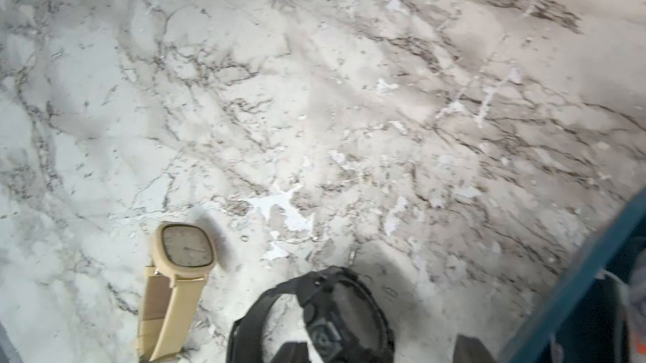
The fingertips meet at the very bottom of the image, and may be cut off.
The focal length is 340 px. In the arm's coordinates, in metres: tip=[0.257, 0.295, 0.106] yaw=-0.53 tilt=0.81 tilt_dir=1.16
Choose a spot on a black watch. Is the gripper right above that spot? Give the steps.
Black watch: pixel (349, 331)
Where the gripper would land: (390, 333)
Offset right in the image: about -0.015 m
Offset up in the image: about 0.004 m
Image right, in the arm's axes = (cos(yaw), sin(yaw)) = (cos(-0.53), sin(-0.53)) = (0.863, -0.506)
Image up, in the arm's axes = (-sin(yaw), cos(yaw)) = (0.506, 0.863)
Move = offset right * image right + offset up * image up = -0.015 * (0.863, -0.506) + 0.004 * (0.506, 0.863) = (-0.011, 0.011) m
New position = tip + move = (0.257, 0.295) + (-0.011, 0.011) = (0.246, 0.306) m
Distance to move = sqrt((-0.011)^2 + 0.011^2) = 0.016 m
Lined up (within 0.02 m)? 0.016 < 0.02, so yes
